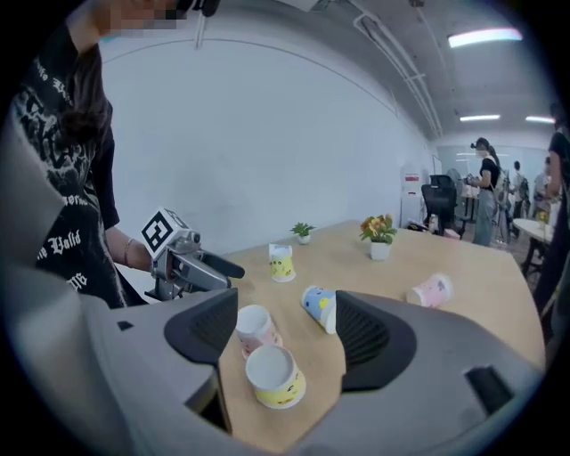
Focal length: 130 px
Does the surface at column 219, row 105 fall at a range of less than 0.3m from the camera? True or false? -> False.
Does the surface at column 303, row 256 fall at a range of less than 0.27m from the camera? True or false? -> False.
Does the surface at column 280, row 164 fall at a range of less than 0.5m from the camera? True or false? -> False.
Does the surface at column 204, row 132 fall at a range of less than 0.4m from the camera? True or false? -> False.
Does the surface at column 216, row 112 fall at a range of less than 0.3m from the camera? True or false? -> False.
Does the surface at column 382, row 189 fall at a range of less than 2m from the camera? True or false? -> True.
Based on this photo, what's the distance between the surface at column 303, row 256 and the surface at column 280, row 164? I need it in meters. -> 0.524
